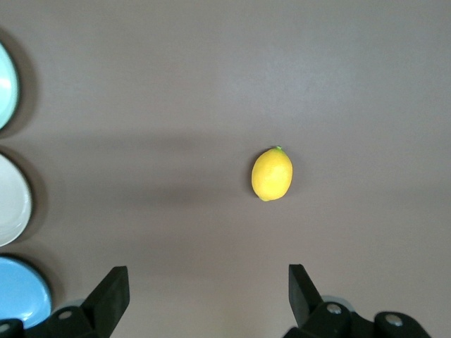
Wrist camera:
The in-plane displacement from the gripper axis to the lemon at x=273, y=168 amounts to 9 cm to the right and 3 cm up.
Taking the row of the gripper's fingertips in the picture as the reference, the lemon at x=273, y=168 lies above it.
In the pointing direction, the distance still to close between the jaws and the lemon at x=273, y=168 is 27 cm.
